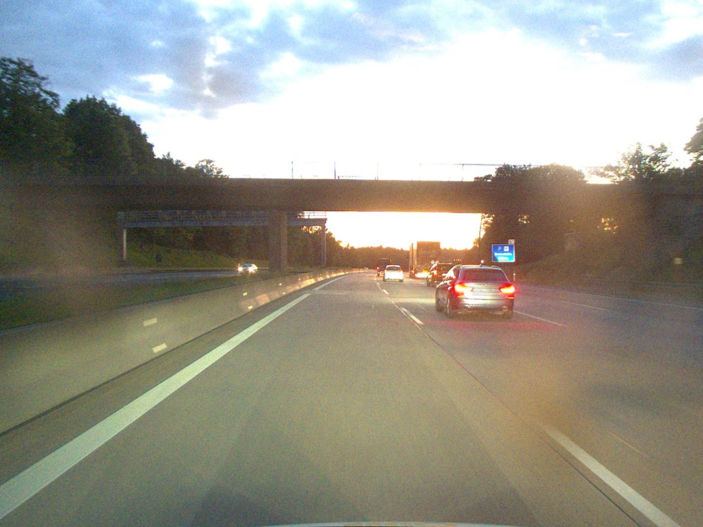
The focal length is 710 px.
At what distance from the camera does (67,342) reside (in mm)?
8064

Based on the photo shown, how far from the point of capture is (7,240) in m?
66.4

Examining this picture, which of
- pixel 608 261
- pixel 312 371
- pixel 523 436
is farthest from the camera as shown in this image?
pixel 608 261

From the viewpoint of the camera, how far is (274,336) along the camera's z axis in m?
14.1

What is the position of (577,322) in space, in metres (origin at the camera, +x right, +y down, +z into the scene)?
(5.89, 1.45, 18.40)

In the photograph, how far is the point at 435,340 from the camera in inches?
541

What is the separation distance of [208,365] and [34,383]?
332 centimetres

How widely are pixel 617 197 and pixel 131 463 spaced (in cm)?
4423

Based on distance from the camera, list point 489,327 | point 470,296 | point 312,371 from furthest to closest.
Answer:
1. point 470,296
2. point 489,327
3. point 312,371

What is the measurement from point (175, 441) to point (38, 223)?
77922 millimetres

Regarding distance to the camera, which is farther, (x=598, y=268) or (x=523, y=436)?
(x=598, y=268)

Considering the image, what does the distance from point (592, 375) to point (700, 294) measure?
26.1m

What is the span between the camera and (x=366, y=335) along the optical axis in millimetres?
14471

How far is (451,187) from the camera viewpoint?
44193mm

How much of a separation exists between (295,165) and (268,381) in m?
35.8

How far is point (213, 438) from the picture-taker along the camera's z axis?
236 inches

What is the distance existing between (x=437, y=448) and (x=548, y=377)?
418cm

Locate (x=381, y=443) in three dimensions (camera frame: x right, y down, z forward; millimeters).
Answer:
(251, 1444, 5968)

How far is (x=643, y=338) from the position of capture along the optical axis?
571 inches

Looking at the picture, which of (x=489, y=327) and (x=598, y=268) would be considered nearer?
(x=489, y=327)

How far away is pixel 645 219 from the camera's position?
4586 centimetres

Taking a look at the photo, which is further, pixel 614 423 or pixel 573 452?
pixel 614 423

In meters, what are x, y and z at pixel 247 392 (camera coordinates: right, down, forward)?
(-1.19, 1.41, 8.18)
